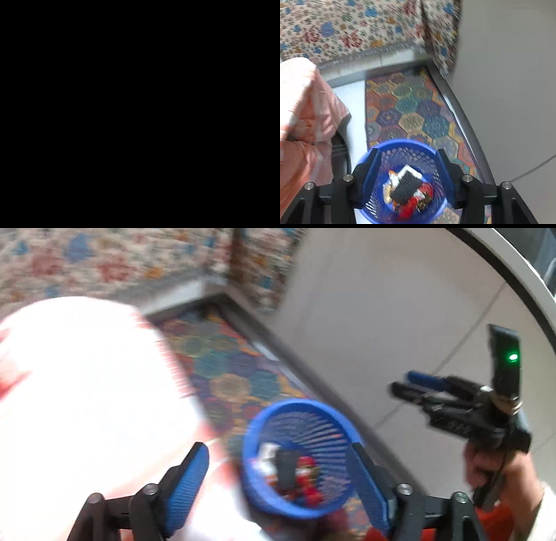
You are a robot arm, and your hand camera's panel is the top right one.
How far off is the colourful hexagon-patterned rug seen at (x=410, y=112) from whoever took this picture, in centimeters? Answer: 75.2 centimeters
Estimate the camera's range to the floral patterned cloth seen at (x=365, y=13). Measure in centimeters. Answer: 56.3 centimeters
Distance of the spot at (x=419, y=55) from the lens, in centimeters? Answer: 89.1 centimeters
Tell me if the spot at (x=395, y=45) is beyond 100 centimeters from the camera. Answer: no
